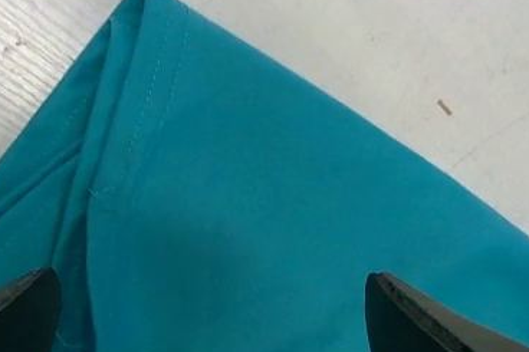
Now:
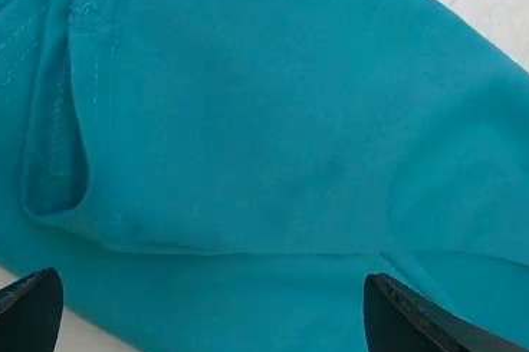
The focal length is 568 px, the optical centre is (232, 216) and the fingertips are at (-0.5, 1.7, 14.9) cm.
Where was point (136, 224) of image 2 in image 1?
out of view
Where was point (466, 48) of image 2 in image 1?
[465, 212]
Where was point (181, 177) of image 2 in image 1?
[185, 339]
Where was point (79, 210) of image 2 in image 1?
out of view
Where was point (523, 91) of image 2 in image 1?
[521, 250]
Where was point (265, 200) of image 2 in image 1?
out of view
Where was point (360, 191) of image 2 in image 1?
[357, 348]
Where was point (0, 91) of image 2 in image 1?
[23, 263]
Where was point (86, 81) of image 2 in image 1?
[101, 254]
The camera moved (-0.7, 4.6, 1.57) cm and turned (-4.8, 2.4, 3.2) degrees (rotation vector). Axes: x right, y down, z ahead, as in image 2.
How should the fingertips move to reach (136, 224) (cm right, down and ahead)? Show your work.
In image 1: out of view, so can't triangulate
Estimated depth ≈ 21.2 cm
Right of the camera = (x - centre x) * depth / focal length = (136 - 232) * 21.2 / 568 = -3.6 cm
Down from the camera = (y - centre y) * depth / focal length = (224 - 216) * 21.2 / 568 = 0.3 cm
Offset = (right, down, depth) - fingertips = (-3.6, 0.3, 21.2) - (-0.5, 1.7, 14.9) = (-3.1, -1.4, 6.3) cm
Is that point where the fingertips would close? no
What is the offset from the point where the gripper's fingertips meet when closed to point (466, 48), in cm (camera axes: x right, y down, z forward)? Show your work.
In image 1: (465, 212)
Lens distortion: small
Without the rotation = (465, 212) rotated by (4.8, -2.4, -3.2) degrees = (437, 153)
Parallax in y = 153 - 48 = 105 px
Pixels from centre = 153 - 216 = -63 px
Depth = (focal length * move down - pixels from centre * move ahead) / parallax = (568 * 4.6 - (-63) * 1.57) / 105 = (2612.8 - (-98.91)) / 105 = 2711.71 / 105 = 25.8 cm
Right of the camera = (x - centre x) * depth / focal length = (466 - 232) * 25.8 / 568 = 10.6 cm
Down from the camera = (y - centre y) * depth / focal length = (48 - 216) * 25.8 / 568 = -7.6 cm
Offset = (right, down, depth) - fingertips = (10.6, -7.6, 25.8) - (-0.5, 1.7, 14.9) = (11.1, -9.3, 10.9) cm
Is that point where the fingertips would close? no
